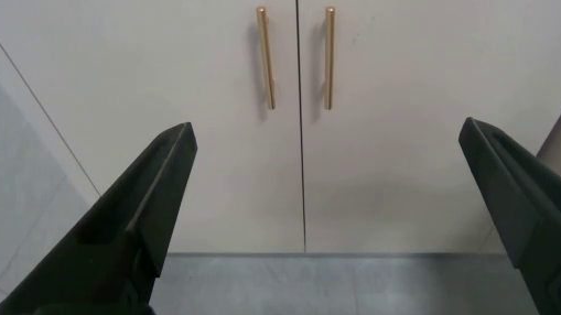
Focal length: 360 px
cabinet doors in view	yes
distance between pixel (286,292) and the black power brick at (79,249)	black power brick not found
